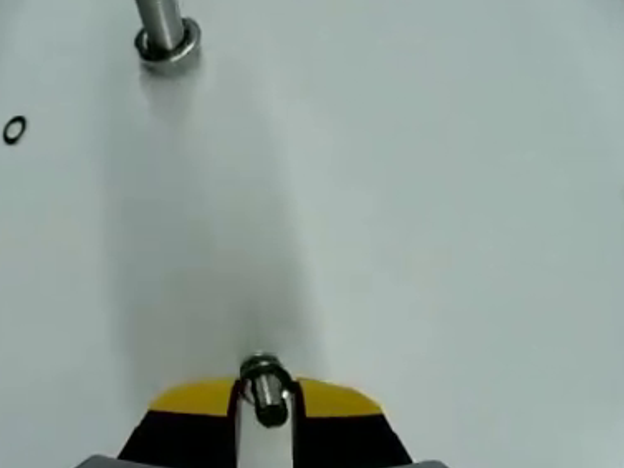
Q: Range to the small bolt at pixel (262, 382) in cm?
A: 12.1 centimetres
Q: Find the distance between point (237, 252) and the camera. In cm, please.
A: 15.5 centimetres
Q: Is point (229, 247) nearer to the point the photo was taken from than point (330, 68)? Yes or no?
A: yes
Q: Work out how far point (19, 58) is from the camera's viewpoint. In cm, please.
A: 14.8 centimetres
